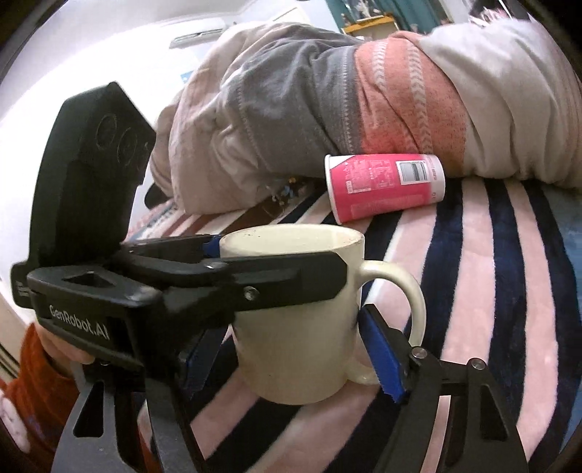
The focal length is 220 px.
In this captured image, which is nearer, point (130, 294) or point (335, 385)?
point (130, 294)

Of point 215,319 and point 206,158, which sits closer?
point 215,319

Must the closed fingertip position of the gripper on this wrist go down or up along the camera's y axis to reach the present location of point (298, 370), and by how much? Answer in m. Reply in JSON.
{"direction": "down", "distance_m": 0.026}

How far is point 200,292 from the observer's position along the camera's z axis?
0.063 m

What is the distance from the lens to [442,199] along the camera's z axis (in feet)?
0.672

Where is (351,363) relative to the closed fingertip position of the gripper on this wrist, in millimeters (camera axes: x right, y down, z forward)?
(36, 33, -11)

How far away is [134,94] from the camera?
4.982 feet

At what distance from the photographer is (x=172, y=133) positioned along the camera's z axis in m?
0.351

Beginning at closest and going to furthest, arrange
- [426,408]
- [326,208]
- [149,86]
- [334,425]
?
1. [426,408]
2. [334,425]
3. [326,208]
4. [149,86]

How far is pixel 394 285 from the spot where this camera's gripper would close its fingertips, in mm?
95

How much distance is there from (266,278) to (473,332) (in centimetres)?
14.5

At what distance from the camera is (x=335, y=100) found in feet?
0.716

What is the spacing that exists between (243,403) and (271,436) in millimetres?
36

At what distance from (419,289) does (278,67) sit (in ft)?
0.983

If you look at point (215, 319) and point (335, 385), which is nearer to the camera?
point (215, 319)

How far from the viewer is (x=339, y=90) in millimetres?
212

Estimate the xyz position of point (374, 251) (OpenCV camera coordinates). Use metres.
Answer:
(0.081, 0.004, 0.207)

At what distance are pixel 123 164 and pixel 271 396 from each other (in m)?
0.165

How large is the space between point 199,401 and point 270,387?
9.4 cm

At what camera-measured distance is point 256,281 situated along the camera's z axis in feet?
0.232

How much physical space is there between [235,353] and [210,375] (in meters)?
0.033

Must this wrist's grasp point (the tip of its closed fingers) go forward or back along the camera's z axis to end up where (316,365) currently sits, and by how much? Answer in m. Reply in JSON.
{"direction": "back", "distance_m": 0.026}

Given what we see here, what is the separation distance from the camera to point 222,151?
32.5 cm

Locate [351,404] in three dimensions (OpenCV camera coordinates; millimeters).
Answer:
(39, 100, 114)

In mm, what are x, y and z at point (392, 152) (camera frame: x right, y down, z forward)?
(118, -109, 223)

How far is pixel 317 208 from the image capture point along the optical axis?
0.321 meters

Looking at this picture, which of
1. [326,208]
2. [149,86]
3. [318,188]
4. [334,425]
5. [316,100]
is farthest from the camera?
[149,86]
